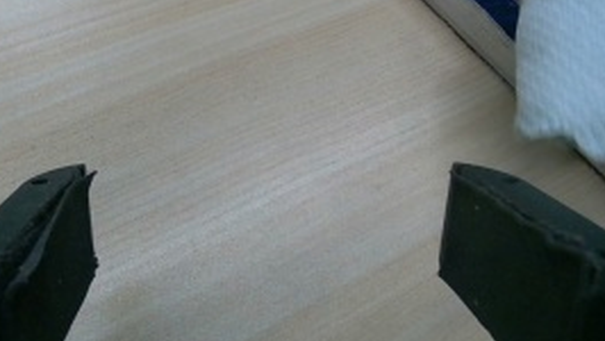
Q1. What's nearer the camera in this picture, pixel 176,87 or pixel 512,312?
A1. Between pixel 512,312 and pixel 176,87, the nearer to the camera turns out to be pixel 512,312.

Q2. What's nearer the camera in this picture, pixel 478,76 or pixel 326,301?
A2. Between pixel 326,301 and pixel 478,76, the nearer to the camera turns out to be pixel 326,301.

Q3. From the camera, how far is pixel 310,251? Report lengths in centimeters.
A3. Pixel 310,251 lies at roughly 13.5 centimeters from the camera.

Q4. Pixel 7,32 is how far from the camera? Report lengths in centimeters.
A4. Judging by eye, pixel 7,32 is 14.8 centimeters from the camera.

